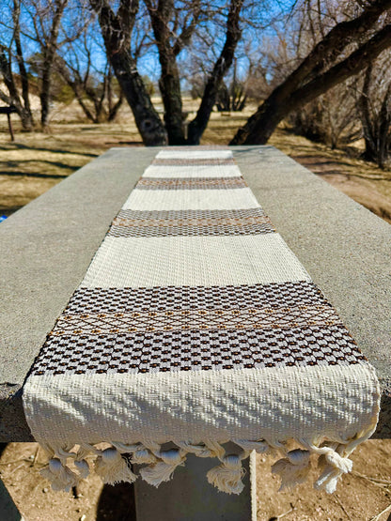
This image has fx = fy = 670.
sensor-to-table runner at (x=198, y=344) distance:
28.7 inches.
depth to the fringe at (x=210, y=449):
27.2 inches.
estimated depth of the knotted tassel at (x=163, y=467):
27.5 inches.
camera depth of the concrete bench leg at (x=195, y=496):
43.3 inches.
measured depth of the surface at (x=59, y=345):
29.2 inches.
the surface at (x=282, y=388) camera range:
26.7 inches.
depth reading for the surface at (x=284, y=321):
30.5 inches.
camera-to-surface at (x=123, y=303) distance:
32.6 inches.
